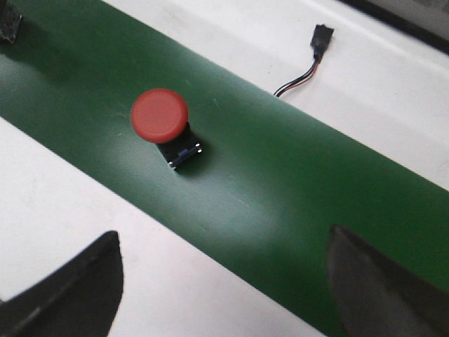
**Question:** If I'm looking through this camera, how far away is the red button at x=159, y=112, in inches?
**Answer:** 8.3 in

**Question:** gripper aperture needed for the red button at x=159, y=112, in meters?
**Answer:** 0.034 m

